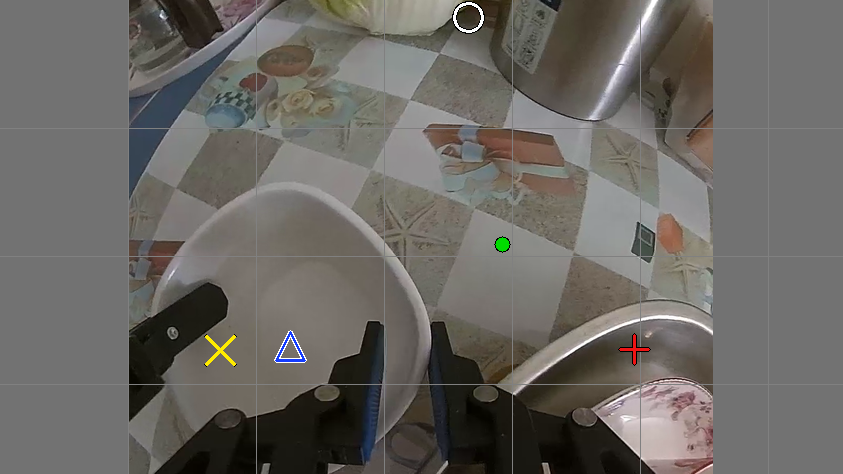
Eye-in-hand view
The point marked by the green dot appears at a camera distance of 18.3 centimeters.
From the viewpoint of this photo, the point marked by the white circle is 25.5 centimeters away.
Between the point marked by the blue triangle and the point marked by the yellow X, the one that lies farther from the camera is the point marked by the blue triangle.
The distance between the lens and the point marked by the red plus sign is 11.2 centimeters.
